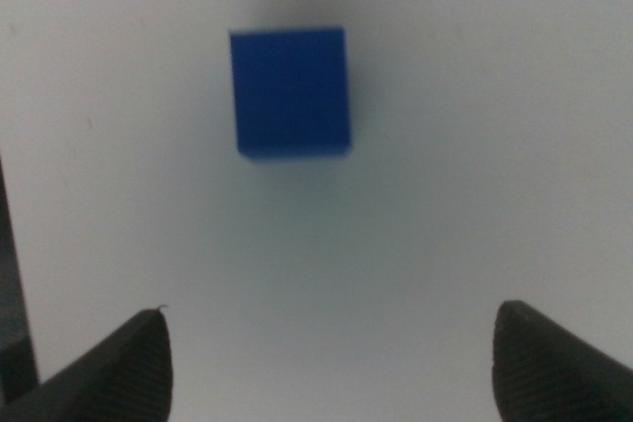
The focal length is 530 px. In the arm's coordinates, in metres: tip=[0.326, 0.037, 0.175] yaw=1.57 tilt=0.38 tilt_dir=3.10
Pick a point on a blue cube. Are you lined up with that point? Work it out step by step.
Blue cube: pixel (291, 92)
Where the gripper would land: (321, 266)
Offset right in the image ≈ -0.010 m
Offset up in the image ≈ 0.081 m
Image right, in the arm's axes = (cos(yaw), sin(yaw)) = (cos(1.57), sin(1.57)) = (0.001, 1.000)
Image up, in the arm's axes = (-sin(yaw), cos(yaw)) = (-1.000, 0.001)
Move = offset right * image right + offset up * image up = -0.010 * (0.001, 1.000) + 0.081 * (-1.000, 0.001) = (-0.081, -0.010) m
Goal = tip + move = (0.326, 0.037) + (-0.081, -0.010) = (0.245, 0.027) m
Distance to move = sqrt((-0.081)^2 + (-0.010)^2) = 0.082 m
Lined up (within 0.02 m)? 0.082 >= 0.02, so no
